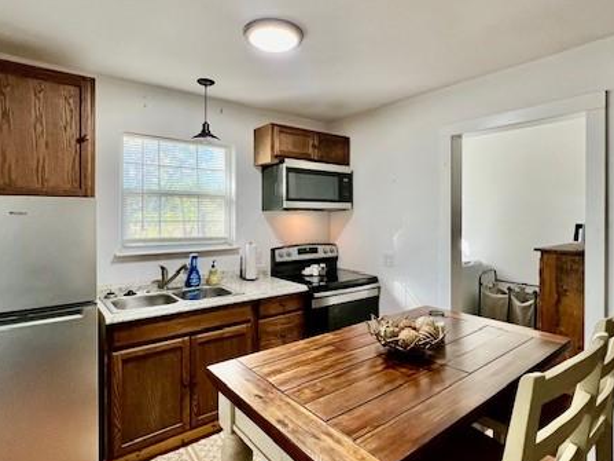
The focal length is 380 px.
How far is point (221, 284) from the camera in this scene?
3.09 meters

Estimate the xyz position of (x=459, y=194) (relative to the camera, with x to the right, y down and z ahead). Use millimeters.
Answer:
(1162, -275, 2838)

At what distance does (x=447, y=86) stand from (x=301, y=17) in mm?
1423

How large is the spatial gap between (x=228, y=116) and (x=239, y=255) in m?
1.21

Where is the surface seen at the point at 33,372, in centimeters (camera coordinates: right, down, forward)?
(-128, 66, 187)

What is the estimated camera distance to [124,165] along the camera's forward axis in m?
2.82

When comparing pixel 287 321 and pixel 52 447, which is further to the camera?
pixel 287 321

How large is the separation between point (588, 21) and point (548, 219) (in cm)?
285

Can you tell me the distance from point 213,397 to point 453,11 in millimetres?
2610

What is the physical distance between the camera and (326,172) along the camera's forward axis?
350cm

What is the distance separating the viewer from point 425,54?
2241mm

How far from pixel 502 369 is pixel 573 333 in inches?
63.2

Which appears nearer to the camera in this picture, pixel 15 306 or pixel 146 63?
pixel 15 306

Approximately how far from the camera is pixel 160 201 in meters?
3.01

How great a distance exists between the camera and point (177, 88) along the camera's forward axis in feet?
9.66

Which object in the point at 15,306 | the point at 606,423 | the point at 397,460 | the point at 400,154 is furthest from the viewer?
the point at 400,154

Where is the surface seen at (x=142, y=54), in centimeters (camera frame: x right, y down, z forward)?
(-99, -107, 230)

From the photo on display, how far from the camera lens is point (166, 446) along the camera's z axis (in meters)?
2.36

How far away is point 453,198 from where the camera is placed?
2820mm

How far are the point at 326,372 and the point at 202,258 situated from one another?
80.0 inches

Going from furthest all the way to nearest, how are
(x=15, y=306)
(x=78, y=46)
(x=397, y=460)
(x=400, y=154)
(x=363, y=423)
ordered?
(x=400, y=154)
(x=78, y=46)
(x=15, y=306)
(x=363, y=423)
(x=397, y=460)

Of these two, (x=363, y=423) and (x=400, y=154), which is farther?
(x=400, y=154)

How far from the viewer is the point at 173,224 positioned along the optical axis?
3.08 meters
